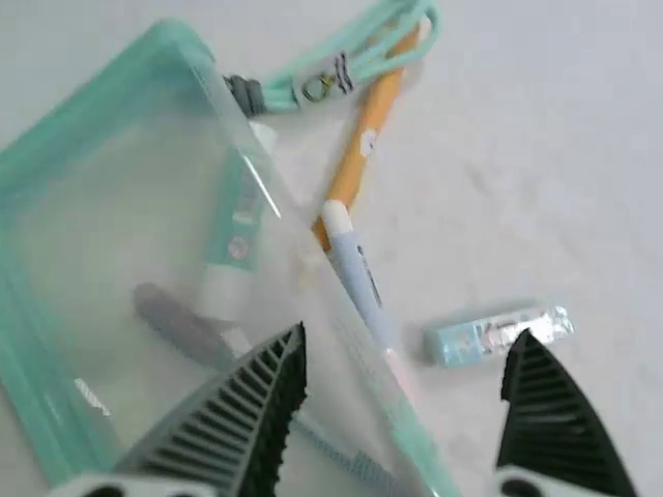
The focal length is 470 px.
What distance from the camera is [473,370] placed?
214 mm

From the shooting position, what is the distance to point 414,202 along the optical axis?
0.750 feet

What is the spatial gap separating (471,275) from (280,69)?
5.42 inches

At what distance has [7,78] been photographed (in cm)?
21.5

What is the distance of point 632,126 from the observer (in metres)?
0.250

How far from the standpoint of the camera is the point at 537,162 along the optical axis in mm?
240

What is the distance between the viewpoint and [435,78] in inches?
9.59

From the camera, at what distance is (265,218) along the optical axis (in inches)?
8.57

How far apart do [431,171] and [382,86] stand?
0.157 ft

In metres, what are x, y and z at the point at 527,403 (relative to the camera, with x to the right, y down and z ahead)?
(0.040, 0.031, 0.097)

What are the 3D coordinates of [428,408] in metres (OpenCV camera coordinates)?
(0.042, 0.070, 0.208)

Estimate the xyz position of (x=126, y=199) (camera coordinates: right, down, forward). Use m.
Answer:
(-0.093, -0.023, 0.211)

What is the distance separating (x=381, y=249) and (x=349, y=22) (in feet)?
0.393

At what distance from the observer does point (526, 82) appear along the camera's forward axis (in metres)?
0.249

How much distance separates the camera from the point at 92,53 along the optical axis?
22.2 centimetres

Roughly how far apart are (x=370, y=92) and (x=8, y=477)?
229 mm

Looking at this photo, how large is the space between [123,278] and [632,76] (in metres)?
0.283

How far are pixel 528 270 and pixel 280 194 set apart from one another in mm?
126
